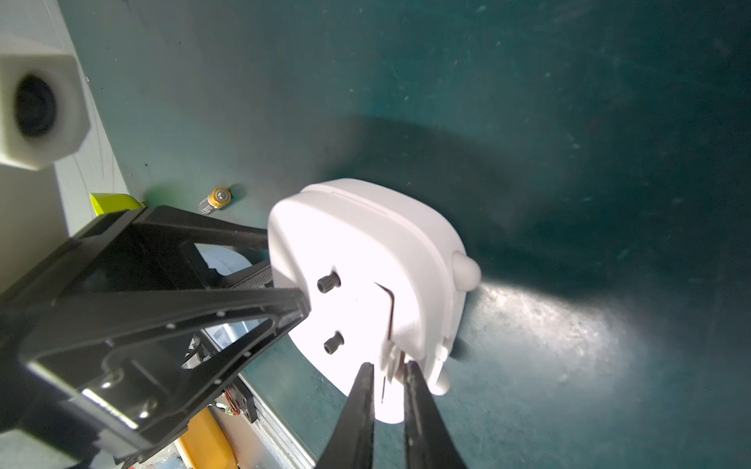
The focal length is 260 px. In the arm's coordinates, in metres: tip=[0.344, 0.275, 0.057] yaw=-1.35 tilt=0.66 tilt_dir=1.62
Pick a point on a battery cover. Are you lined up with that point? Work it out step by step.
Battery cover: pixel (410, 312)
Spot straight below the gripper: (393, 367)
Gap right in the picture ≈ 0.004 m
Gap up in the picture ≈ 0.023 m
Picture right, in the arm's axes = (cos(yaw), sin(yaw)) = (cos(-1.35), sin(-1.35)) = (0.219, -0.976)
Picture up, in the arm's axes = (-sin(yaw), cos(yaw)) = (0.976, 0.219)
Move = gap right * picture right + gap up * picture up = 0.004 * (0.219, -0.976) + 0.023 * (0.976, 0.219) = (0.023, 0.001) m
New position = tip + move = (0.344, 0.275) + (0.023, 0.001) = (0.367, 0.276) m
Length of the move = sqrt(0.023^2 + 0.001^2) = 0.023 m
Lined up (within 0.02 m)? 0.023 >= 0.02, so no
